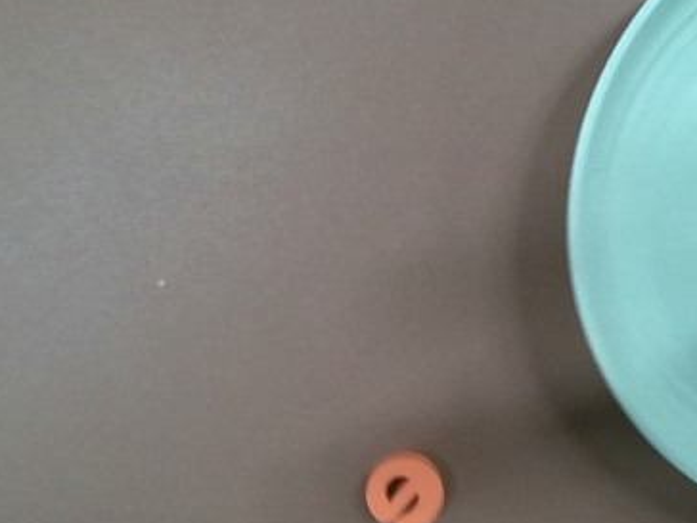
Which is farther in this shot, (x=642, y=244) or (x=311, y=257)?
(x=311, y=257)

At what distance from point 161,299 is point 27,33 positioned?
0.315ft

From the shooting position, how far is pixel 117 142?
0.254m

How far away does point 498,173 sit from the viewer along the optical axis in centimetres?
24.2

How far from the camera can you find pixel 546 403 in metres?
0.246

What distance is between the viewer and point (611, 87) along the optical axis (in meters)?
0.212

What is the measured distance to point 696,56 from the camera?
22.4 cm

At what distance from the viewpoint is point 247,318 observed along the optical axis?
0.254 meters

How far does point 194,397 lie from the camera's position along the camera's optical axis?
10.17 inches

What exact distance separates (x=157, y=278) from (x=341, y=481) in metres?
0.093

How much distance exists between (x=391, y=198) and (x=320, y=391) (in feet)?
0.229

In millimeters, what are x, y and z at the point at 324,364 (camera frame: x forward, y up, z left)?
(253, -35, 8)

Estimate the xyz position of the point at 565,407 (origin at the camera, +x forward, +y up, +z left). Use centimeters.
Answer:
(24.6, -5.0, -7.4)

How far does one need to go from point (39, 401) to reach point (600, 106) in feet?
0.683

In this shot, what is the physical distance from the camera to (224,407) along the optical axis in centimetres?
25.7

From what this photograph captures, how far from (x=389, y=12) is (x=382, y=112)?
1.25 inches

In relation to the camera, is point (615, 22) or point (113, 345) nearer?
point (615, 22)

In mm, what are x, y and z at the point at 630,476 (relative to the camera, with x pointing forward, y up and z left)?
(245, -75, -98)

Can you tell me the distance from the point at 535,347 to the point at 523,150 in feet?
0.217

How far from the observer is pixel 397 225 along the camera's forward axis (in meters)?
0.247
